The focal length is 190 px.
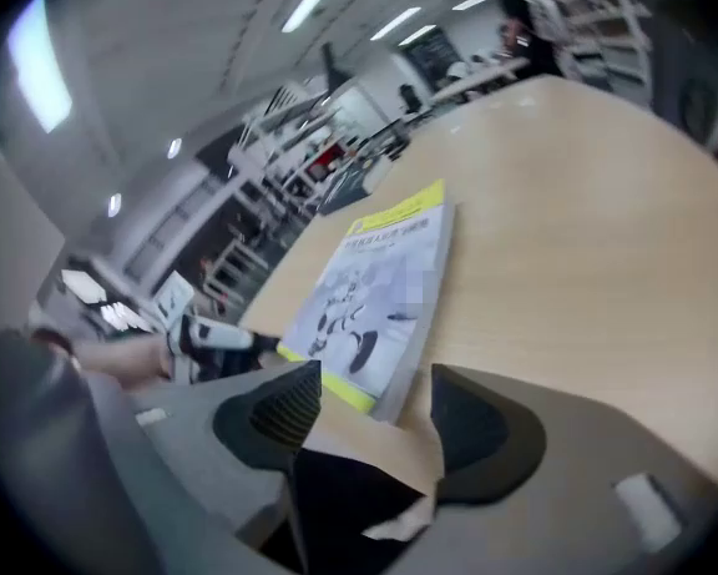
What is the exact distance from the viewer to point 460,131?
1.119ft

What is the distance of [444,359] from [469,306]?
0.048 m

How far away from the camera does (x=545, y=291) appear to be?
0.099 metres

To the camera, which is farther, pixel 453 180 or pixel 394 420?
pixel 453 180

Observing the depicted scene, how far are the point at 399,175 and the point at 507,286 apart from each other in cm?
40.1

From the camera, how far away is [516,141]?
0.191 meters

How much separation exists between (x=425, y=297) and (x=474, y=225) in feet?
0.352

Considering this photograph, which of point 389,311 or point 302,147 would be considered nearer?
point 389,311

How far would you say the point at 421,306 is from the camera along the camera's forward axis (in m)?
0.146

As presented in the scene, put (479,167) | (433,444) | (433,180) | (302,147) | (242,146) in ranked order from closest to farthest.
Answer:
(433,444) < (479,167) < (433,180) < (242,146) < (302,147)

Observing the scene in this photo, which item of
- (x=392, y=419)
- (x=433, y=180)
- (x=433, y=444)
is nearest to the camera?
(x=433, y=444)

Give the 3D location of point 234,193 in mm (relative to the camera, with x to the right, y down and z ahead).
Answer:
(-5221, -3771, 6559)

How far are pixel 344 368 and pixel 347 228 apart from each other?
32.9 cm

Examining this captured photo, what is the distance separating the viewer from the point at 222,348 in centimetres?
21.5

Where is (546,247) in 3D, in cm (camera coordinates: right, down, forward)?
(15.2, -3.0, 11.0)

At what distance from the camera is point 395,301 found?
0.552ft

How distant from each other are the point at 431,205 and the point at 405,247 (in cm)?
6.6

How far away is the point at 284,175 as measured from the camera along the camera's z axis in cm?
575.9

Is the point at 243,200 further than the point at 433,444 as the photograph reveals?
Yes

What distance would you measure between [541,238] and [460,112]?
25.80 inches

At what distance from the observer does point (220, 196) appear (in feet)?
20.107

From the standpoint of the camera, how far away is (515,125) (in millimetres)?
213

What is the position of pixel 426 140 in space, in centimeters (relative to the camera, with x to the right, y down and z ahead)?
(20.2, -44.5, 45.3)
